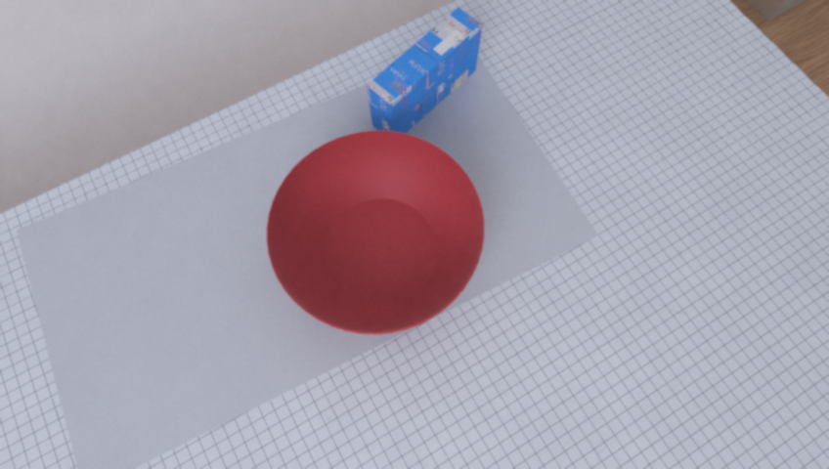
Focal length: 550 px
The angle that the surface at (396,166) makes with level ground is 56 deg.
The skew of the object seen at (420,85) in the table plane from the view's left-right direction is 46 deg.
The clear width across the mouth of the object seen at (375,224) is 0.175 metres.
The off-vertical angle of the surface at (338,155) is 19 deg.
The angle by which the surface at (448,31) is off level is 0 deg.
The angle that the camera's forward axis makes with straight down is 21 deg.
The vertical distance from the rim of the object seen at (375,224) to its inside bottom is 0.063 metres.
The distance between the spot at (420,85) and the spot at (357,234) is 0.149 metres.
